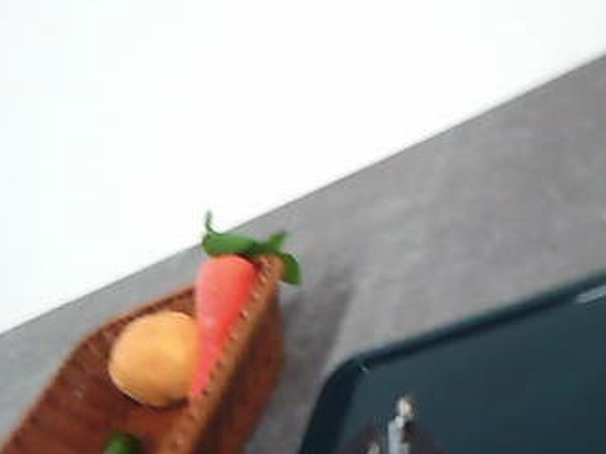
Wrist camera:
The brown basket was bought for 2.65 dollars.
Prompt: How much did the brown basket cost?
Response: The brown basket cost 2.65 dollars.

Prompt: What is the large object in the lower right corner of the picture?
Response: A dark tray

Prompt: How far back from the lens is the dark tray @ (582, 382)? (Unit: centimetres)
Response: 39.6

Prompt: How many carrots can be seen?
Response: One

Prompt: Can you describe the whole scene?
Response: A brown basket holding a carrot, a round yellow-orange item and something green sits on a grey surface at the lower left. A dark tray is to its right, and a plain white area fills the top of the tilted, slightly blurry view.

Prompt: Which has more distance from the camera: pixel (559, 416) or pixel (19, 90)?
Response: pixel (19, 90)

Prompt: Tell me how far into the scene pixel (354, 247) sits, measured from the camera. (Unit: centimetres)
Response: 69.5

